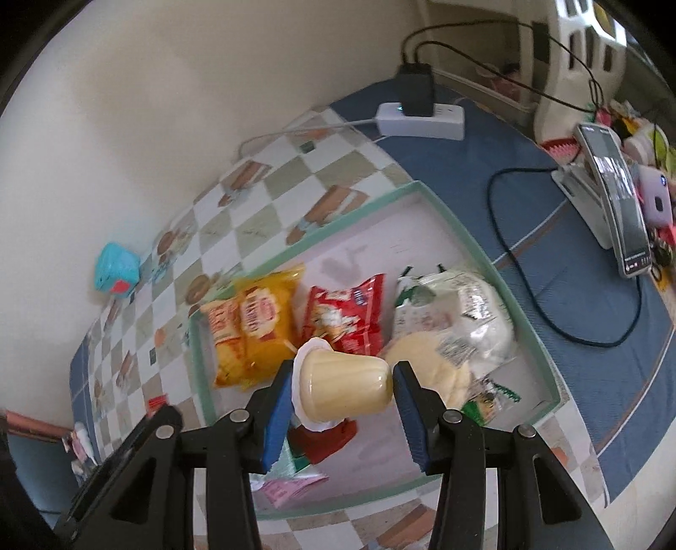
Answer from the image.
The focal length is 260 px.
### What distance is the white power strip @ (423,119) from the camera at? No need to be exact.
258 mm.

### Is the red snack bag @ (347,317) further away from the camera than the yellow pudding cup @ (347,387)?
Yes.

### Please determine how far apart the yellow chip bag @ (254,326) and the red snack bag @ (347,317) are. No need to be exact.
74 mm.

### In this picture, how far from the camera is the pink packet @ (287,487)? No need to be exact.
170 mm.

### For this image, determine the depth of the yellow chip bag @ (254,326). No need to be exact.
197 mm.

